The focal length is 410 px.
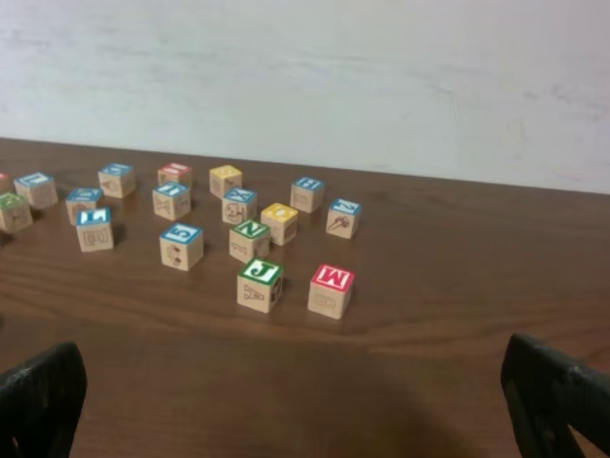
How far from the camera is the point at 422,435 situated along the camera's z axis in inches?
10.53

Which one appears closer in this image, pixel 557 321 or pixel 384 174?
pixel 557 321

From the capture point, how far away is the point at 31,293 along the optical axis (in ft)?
1.103

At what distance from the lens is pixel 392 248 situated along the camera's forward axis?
45.2 centimetres

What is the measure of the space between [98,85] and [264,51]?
244mm

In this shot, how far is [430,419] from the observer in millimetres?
279

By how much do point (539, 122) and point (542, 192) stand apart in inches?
4.08

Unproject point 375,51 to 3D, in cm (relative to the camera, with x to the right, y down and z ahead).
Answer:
(9.1, -23.1, 53.9)

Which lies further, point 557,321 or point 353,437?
point 557,321

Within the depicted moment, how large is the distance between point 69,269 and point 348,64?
0.416 metres

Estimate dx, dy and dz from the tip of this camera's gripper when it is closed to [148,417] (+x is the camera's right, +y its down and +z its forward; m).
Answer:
(-0.095, 0.085, 0.162)

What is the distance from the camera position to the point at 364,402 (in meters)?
0.283

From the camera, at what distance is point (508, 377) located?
9.6cm

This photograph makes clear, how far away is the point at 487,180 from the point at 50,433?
2.127 ft

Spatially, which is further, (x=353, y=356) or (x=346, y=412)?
(x=353, y=356)

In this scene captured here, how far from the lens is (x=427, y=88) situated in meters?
0.562

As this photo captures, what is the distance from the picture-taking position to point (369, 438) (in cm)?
26.2

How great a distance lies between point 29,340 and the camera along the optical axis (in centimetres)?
29.6

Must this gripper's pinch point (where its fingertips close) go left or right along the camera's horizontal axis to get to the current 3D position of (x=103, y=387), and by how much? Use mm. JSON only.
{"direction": "left", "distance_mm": 131}

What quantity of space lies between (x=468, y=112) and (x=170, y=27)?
417 mm

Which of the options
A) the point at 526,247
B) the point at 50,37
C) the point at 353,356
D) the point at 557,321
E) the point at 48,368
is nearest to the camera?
the point at 48,368

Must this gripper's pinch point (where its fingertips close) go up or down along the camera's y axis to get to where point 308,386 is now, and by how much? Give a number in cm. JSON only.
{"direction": "down", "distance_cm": 7.6}

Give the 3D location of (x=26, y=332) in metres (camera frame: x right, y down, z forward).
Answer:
(-0.212, 0.079, 0.301)

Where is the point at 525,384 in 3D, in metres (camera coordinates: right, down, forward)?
(0.047, 0.033, 0.090)

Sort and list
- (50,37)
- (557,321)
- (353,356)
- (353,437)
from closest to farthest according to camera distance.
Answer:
(353,437) < (353,356) < (557,321) < (50,37)

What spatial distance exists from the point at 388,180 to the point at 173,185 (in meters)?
0.306

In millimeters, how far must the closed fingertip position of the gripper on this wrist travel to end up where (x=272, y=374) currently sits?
212
